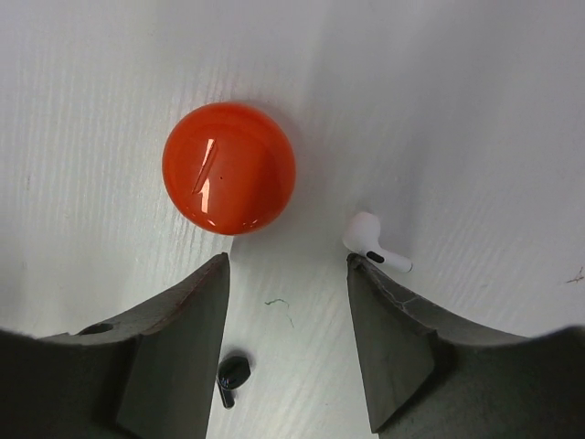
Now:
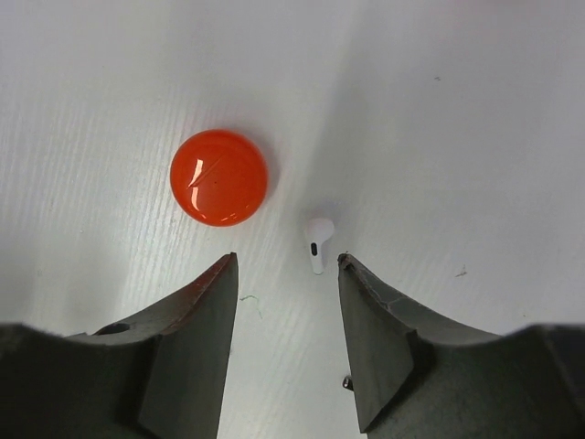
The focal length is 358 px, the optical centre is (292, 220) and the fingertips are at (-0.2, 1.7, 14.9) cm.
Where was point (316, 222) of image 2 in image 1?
[360, 218]
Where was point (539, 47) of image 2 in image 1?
out of view
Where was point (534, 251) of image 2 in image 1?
out of view
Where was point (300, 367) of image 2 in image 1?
[342, 386]
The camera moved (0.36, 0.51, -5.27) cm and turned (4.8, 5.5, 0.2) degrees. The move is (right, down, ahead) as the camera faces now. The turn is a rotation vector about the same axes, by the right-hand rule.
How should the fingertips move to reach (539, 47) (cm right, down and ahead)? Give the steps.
Match in image 1: out of view, so can't triangulate
Depth by eye ≈ 17.4 cm
Right of the camera ≈ 12.2 cm
Down from the camera ≈ -8.6 cm
From the fingertips = (right, down, depth) - fingertips = (12.2, -8.6, 17.4) - (-0.2, 1.7, 14.9) = (12.4, -10.3, 2.5) cm
Between the fingers? no
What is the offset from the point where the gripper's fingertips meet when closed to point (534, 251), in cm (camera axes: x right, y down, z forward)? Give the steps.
Match in image 1: out of view, so can't triangulate
Depth by eye ≈ 20.0 cm
Right of the camera ≈ 13.7 cm
Down from the camera ≈ 1.7 cm
From the fingertips = (right, down, depth) - fingertips = (13.7, 1.7, 20.0) - (-0.2, 1.7, 14.9) = (13.9, 0.0, 5.1) cm
Between the fingers? no
